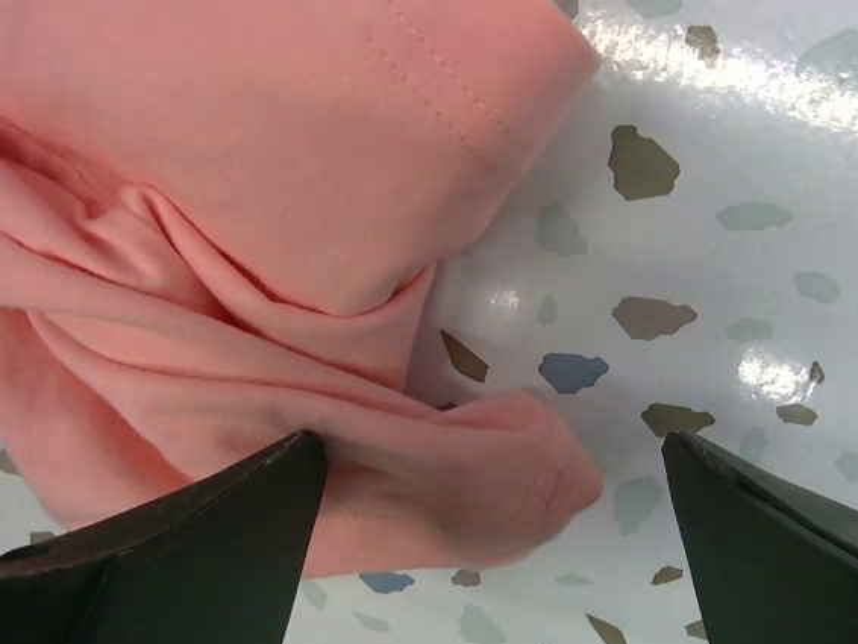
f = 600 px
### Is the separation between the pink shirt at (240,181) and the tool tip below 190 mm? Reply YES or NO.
YES

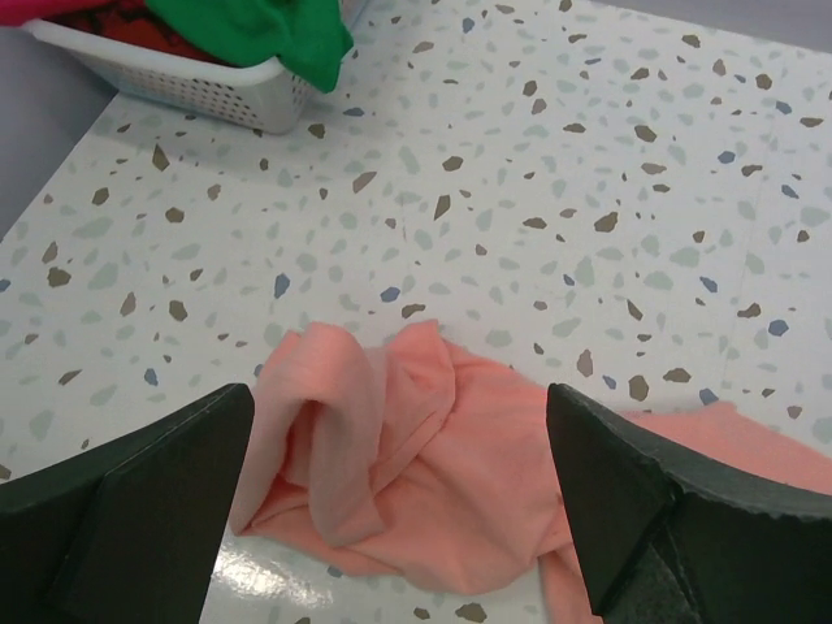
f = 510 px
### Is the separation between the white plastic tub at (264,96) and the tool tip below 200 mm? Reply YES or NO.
NO

